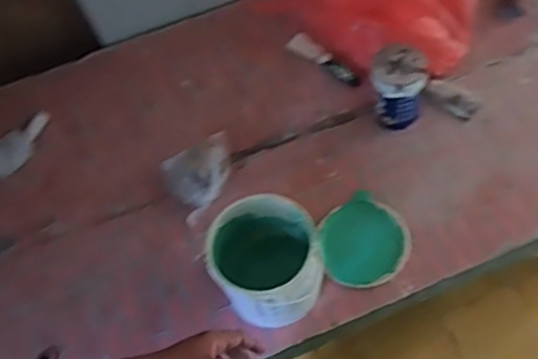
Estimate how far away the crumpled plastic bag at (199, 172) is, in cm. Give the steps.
Opposite edges: (166, 187), (230, 152)
Actual size across the view ≈ 14.5 cm
Size in the image = √((230 - 166)² + (187 - 152)²) = 73 px
Focal length ≈ 630 px
Distance = focal length × actual size / size in the image = 630 × 14.5 / 73 = 125.1 cm
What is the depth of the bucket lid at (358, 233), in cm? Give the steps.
Opposite edges: (364, 190), (364, 288)
Actual size across the view ≈ 19.0 cm
Size in the image = 288 - 190 = 98 px
Distance = focal length × actual size / size in the image = 630 × 19.0 / 98 = 122.1 cm
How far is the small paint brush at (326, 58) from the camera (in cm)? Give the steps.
Opposite edges: (290, 39), (360, 81)
Actual size across the view ≈ 18.1 cm
Size in the image = √((360 - 290)² + (81 - 39)²) = 82 px
Distance = focal length × actual size / size in the image = 630 × 18.1 / 82 = 139.1 cm
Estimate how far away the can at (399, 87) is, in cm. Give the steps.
Opposite edges: (399, 43), (399, 129)
Actual size across the view ≈ 17.6 cm
Size in the image = 129 - 43 = 86 px
Distance = focal length × actual size / size in the image = 630 × 17.6 / 86 = 128.9 cm
